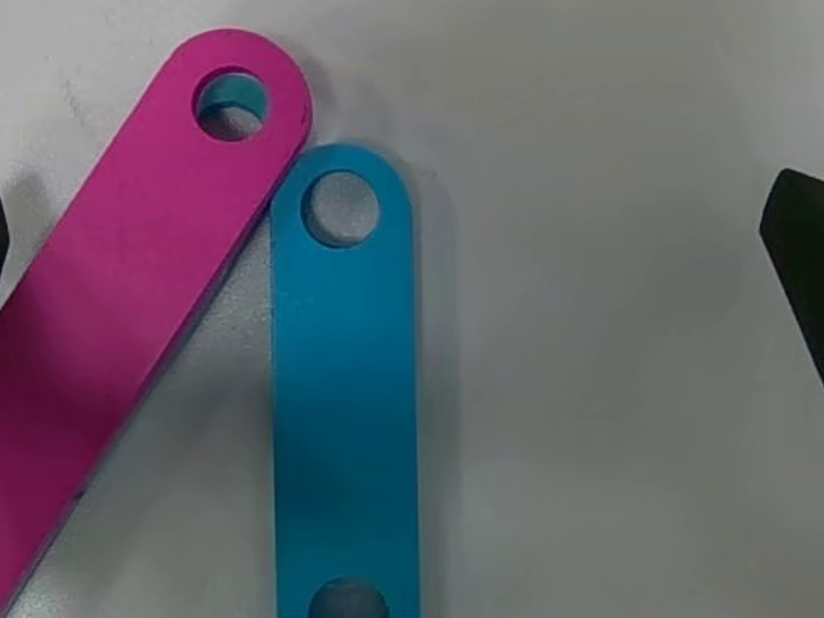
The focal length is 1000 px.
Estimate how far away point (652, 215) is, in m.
0.134
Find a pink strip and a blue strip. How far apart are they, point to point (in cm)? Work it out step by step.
Pink strip: pixel (154, 226), depth ≈ 12.4 cm
Blue strip: pixel (344, 287), depth ≈ 12.6 cm
Offset across the image ≈ 2.5 cm
Depth offset = 12.6 - 12.4 = 0.2 cm
Straight-line distance = √(offset across the image² + depth offset²) = √(2.5² + 0.2²) = 2.5 cm
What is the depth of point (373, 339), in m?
0.126
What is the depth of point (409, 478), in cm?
12.4
